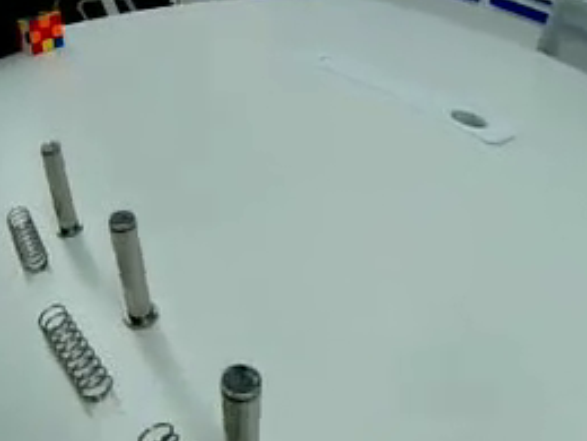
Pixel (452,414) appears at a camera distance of 18.1 cm.
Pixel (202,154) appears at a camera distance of 34.7 cm.
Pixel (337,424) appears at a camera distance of 17.6 cm.
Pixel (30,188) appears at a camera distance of 29.9 cm.
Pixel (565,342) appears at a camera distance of 21.9 cm.
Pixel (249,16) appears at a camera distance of 79.2 cm.
